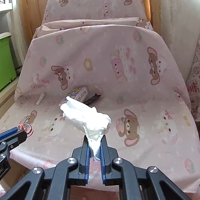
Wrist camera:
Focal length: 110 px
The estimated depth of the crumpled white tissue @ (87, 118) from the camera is 11.6 centimeters.
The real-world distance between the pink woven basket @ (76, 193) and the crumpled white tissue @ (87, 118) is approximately 48.9 centimeters.
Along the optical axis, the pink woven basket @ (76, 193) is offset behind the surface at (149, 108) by 10.6 centimeters.
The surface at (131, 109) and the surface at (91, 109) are 17.0 centimeters apart.
